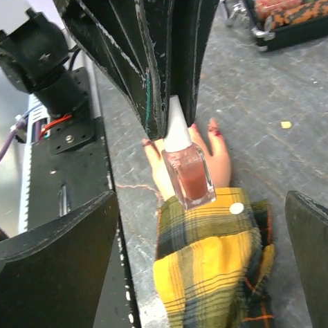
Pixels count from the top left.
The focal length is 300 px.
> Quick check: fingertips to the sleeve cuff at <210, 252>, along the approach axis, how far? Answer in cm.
I'd say 1.5 centimeters.
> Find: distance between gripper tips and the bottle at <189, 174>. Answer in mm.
22 millimeters, roughly.
